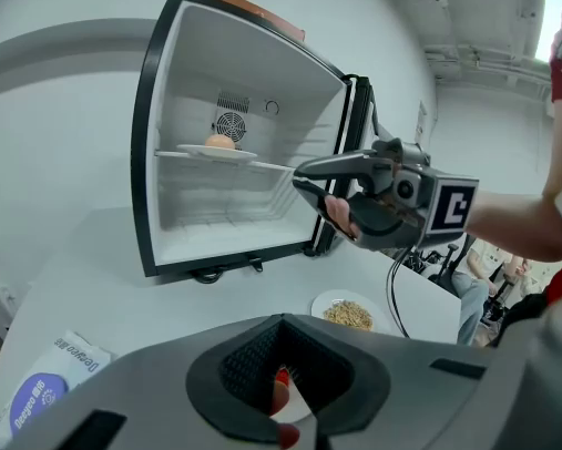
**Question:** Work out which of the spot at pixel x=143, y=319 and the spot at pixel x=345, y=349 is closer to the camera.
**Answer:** the spot at pixel x=345, y=349

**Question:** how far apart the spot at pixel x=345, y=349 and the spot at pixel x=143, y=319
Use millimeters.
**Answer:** 301 mm

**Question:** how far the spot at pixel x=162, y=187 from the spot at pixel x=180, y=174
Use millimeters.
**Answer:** 58 mm

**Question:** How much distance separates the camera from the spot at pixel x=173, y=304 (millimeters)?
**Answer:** 244 mm

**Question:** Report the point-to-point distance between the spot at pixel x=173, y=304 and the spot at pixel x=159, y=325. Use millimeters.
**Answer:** 48 mm

